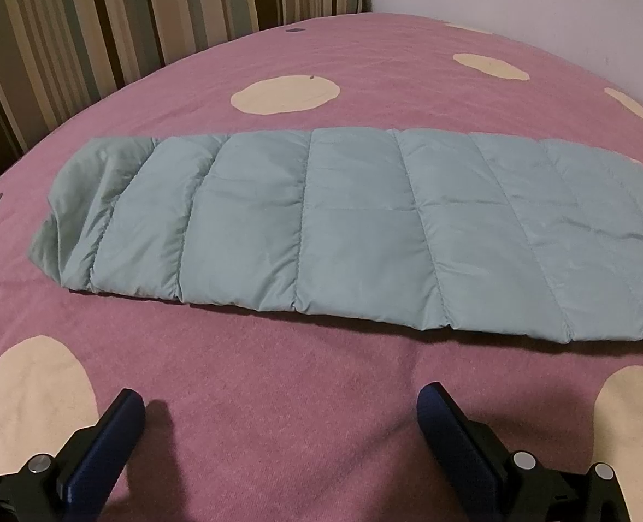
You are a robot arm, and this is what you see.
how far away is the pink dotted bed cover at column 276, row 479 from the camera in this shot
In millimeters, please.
96 mm.

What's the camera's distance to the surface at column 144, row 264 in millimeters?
145 mm.

